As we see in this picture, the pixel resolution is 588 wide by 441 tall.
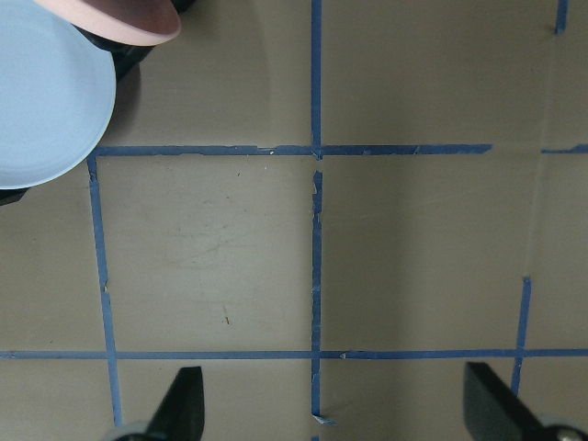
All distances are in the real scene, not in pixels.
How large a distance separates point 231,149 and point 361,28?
180 mm

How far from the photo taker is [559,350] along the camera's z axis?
0.504 metres

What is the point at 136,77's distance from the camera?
435 millimetres

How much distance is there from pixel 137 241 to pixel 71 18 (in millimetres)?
252

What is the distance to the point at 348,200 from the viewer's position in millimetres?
464

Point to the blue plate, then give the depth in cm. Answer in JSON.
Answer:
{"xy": [47, 100], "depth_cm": 42.0}

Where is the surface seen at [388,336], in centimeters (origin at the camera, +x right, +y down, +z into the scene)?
(10.8, 13.4, 50.0)

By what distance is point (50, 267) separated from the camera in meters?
0.480

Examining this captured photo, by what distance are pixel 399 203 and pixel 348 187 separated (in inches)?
2.29

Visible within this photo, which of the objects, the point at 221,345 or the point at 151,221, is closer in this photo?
the point at 151,221

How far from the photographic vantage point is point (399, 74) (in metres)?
0.435

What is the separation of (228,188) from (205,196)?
26mm

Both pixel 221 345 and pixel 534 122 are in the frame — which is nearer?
pixel 534 122

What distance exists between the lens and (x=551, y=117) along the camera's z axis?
443mm

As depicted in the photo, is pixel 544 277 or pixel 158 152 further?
pixel 544 277

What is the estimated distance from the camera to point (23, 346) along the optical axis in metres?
0.502

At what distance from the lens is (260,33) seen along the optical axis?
426mm

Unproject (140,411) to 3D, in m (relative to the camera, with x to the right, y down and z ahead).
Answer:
(-0.192, 0.232, 0.522)
